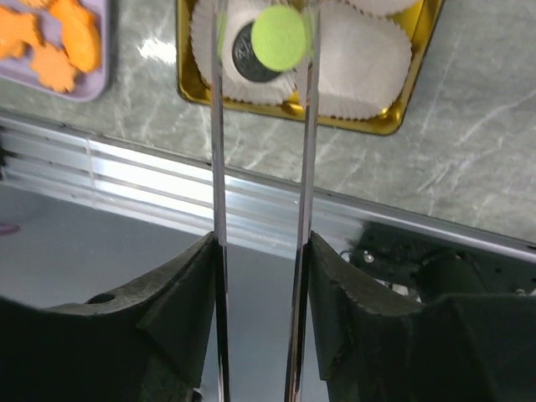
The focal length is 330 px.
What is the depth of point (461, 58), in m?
0.26
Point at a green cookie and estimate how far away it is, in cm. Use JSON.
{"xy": [280, 38], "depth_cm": 23.8}
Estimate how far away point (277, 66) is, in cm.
24.7
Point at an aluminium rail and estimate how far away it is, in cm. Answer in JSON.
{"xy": [126, 167], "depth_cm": 35.5}
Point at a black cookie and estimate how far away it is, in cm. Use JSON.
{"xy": [247, 63], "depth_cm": 26.5}
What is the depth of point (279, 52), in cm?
24.2
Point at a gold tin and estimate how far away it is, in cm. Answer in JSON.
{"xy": [368, 126], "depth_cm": 27.4}
